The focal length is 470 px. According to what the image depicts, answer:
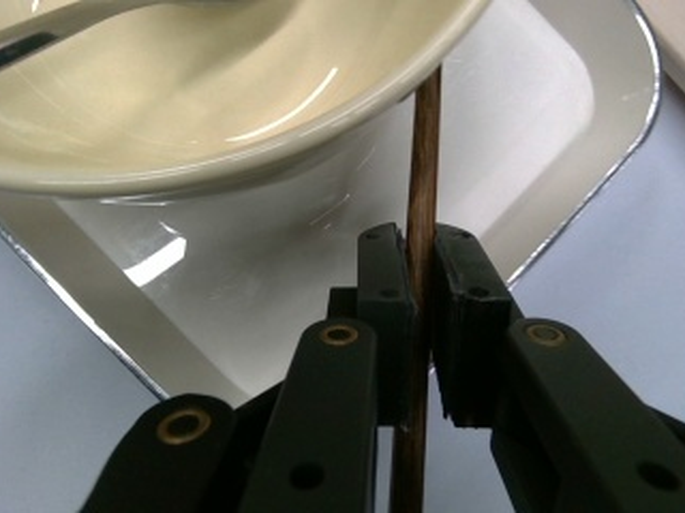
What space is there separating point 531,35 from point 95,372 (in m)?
0.150

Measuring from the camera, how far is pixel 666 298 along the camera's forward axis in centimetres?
12.9

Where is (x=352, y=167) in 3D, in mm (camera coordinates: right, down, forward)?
(3, -23, 122)

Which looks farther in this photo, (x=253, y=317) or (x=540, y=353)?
(x=253, y=317)

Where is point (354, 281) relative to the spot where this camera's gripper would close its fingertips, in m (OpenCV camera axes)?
(-0.012, 0.004, 0.009)

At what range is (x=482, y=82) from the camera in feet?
0.418

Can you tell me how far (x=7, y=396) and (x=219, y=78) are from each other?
0.095 metres

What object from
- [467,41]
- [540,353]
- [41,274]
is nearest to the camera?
[540,353]

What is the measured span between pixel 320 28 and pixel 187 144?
1.73 inches

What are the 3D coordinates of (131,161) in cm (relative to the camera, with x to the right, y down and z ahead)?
(-4.9, -2.2, 11.0)

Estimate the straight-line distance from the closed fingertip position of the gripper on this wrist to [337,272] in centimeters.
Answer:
1.9

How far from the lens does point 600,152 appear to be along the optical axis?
12.5 centimetres

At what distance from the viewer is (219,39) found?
0.381ft

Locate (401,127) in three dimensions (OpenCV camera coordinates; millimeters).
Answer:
(16, -35, 124)

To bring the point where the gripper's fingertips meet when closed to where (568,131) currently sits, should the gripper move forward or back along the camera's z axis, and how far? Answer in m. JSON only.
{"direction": "forward", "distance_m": 0.018}

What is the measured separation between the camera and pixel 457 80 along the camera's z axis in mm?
126

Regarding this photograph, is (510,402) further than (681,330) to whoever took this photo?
No

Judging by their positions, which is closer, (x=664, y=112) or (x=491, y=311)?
(x=491, y=311)

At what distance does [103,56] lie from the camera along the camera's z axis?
114 mm

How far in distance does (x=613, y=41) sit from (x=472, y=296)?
10.1 cm

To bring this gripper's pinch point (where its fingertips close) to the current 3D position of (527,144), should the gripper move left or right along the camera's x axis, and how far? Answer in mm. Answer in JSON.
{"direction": "right", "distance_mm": 36}

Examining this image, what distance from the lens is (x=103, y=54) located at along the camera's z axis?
114mm

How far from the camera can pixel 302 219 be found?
0.399ft

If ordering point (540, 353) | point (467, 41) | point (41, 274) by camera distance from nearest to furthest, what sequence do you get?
point (540, 353), point (41, 274), point (467, 41)

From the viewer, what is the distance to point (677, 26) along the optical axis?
131 millimetres

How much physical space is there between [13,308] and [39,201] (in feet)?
0.092

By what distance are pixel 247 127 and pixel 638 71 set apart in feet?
0.342
